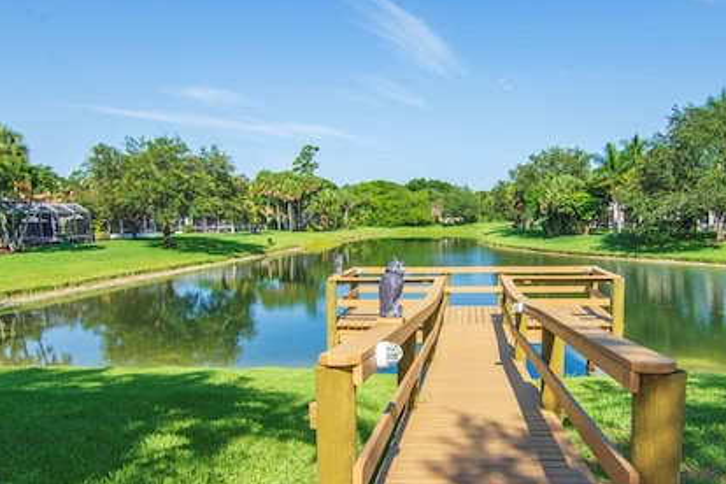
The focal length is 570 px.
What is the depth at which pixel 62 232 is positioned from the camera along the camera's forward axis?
5336 cm

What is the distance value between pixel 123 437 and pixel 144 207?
40751mm

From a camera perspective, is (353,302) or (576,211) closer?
(353,302)

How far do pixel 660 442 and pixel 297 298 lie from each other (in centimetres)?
2046

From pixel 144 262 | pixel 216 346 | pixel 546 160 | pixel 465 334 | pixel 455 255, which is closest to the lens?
pixel 465 334

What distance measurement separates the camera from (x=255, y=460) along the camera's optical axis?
4.18m

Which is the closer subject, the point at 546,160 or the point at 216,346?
the point at 216,346

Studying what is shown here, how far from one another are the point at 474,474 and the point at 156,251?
128ft

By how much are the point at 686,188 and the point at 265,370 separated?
36.4 m

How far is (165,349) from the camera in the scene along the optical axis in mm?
14293

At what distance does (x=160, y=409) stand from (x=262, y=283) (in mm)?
22461

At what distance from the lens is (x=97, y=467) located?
4089 mm

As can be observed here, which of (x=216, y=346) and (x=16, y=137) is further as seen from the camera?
(x=16, y=137)

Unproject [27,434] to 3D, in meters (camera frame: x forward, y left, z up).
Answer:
(4.99, 2.73, -1.59)

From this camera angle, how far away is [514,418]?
4.71 meters

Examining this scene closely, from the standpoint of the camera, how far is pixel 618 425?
15.4 ft

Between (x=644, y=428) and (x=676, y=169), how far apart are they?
1642 inches

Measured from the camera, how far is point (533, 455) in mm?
3833

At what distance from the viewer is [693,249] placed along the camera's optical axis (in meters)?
35.5

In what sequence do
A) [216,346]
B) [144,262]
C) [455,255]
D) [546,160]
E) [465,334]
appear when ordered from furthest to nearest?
1. [546,160]
2. [455,255]
3. [144,262]
4. [216,346]
5. [465,334]

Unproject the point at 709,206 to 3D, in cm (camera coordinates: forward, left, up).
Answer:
(3395, -2203, 231)

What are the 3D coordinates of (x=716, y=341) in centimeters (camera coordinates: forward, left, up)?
(1311, -879, -246)

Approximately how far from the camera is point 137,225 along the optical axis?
202 feet
